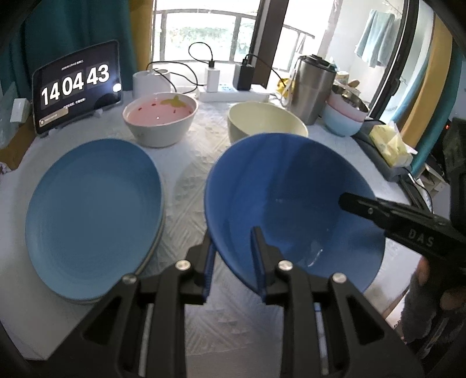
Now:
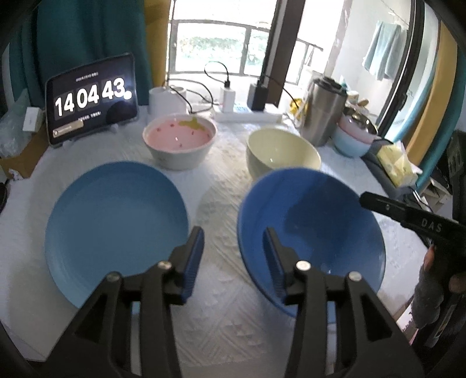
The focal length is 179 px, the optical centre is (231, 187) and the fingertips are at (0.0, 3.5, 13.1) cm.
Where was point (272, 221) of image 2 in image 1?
[254, 192]
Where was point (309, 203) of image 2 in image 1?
[295, 174]
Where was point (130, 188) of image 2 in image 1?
[107, 165]
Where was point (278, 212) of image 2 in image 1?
[261, 183]
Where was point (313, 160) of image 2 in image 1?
[300, 131]
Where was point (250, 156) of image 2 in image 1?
[231, 127]
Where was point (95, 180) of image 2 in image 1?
[73, 160]
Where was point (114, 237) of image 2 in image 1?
[91, 217]
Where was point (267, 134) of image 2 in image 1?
[250, 107]
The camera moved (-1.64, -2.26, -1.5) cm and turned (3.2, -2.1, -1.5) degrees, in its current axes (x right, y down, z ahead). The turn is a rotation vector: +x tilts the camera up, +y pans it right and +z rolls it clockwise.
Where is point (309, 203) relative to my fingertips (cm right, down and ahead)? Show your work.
In image 1: (295, 174)
Lens distortion: too large to triangulate
Depth by eye ≈ 20.8 cm
Right of the camera ≈ 9.7 cm
Down from the camera ≈ 2.1 cm
Offset = (right, down, depth) − fingertips = (9.7, 2.1, 20.8) − (0.0, 3.5, 13.1) = (9.7, -1.4, 7.7) cm
Would the fingertips close on that exact spot? no
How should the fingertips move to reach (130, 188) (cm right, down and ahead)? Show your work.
In image 1: (107, 165)
Lens distortion: too large to triangulate
Depth by eye ≈ 21.1 cm
Right of the camera ≈ -13.6 cm
Down from the camera ≈ 0.1 cm
Offset = (right, down, depth) − fingertips = (-13.6, 0.1, 21.1) − (0.0, 3.5, 13.1) = (-13.6, -3.4, 8.0) cm
Would the fingertips close on that exact spot? no
